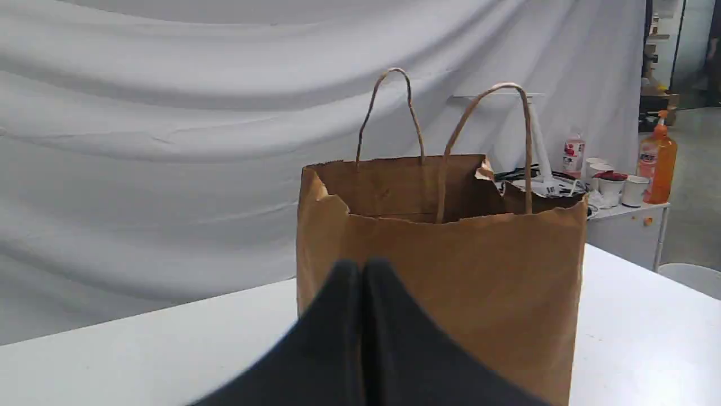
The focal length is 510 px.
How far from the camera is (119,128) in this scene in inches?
43.46

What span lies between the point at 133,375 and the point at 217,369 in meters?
0.10

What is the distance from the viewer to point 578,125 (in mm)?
2012

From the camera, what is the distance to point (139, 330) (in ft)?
2.27

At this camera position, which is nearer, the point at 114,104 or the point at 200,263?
the point at 114,104

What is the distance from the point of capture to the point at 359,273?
0.11 metres

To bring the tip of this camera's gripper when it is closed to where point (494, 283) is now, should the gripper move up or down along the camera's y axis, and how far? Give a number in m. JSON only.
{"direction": "down", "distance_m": 0.049}

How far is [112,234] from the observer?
118.6cm

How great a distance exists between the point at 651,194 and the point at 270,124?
1394 mm

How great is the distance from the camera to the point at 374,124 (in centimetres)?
144.3

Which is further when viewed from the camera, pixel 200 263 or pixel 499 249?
pixel 200 263

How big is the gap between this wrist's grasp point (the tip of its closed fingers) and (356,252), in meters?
0.22

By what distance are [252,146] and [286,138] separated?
0.300 feet

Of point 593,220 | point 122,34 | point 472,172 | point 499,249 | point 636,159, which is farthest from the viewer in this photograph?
point 636,159

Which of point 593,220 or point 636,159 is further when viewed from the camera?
point 636,159

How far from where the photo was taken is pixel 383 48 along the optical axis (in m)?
1.37

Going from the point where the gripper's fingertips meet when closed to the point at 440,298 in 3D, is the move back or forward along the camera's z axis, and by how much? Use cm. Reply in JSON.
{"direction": "forward", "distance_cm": 23.4}

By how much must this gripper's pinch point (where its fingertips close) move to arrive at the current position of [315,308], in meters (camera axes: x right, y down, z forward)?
(-0.009, -0.005, -0.030)

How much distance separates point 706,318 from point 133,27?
1.15 metres

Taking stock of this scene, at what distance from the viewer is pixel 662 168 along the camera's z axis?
1779 millimetres

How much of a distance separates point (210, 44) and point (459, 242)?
0.97 metres

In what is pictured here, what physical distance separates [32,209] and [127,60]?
37.6cm

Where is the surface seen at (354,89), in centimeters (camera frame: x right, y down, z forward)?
(0.0, -22.2, 135.2)

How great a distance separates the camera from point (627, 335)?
0.68 meters

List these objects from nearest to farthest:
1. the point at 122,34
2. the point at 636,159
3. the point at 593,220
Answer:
the point at 122,34, the point at 593,220, the point at 636,159

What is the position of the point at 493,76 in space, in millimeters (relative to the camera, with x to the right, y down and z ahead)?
(469, -327, 1727)

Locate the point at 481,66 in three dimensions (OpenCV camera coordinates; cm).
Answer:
(41.7, -35.3, 167.7)
